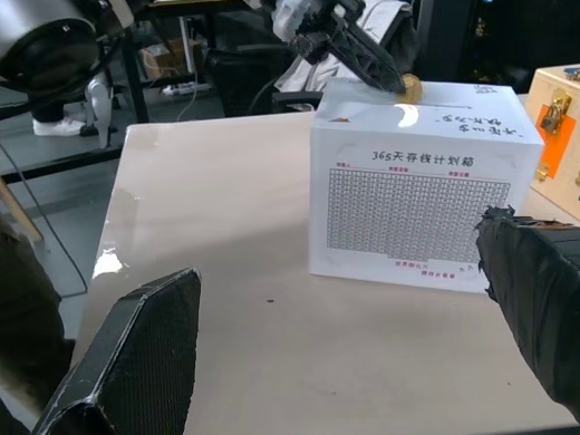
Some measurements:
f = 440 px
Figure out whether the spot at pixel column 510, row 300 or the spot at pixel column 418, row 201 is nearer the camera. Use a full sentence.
Out of the spot at pixel column 418, row 201 and the spot at pixel column 510, row 300, closest to the camera is the spot at pixel column 510, row 300.
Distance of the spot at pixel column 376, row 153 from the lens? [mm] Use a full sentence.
From where the picture was taken, the spot at pixel column 376, row 153 is about 330 mm away.
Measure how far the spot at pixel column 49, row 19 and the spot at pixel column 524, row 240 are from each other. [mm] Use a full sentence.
As the crow flies, the spot at pixel column 49, row 19 to the spot at pixel column 524, row 240 is 297 mm.
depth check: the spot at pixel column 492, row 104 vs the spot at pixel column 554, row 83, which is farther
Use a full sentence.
In terms of distance to the camera, between the spot at pixel column 492, row 104 and the spot at pixel column 554, row 83 the larger belongs to the spot at pixel column 554, row 83.
